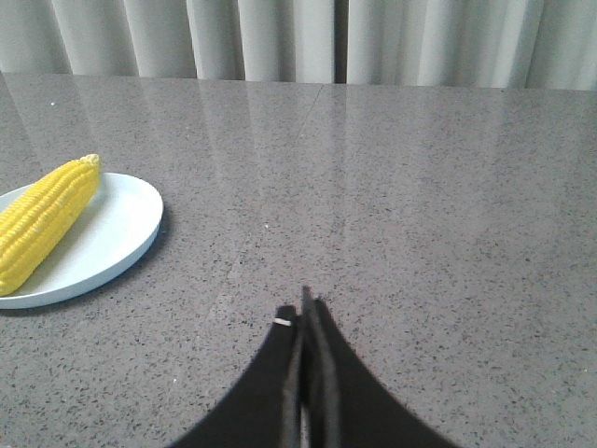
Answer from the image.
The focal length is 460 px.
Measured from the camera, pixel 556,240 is 39.4 cm away.
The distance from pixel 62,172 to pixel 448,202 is 36.5 cm.
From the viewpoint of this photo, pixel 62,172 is 42.5 cm away.
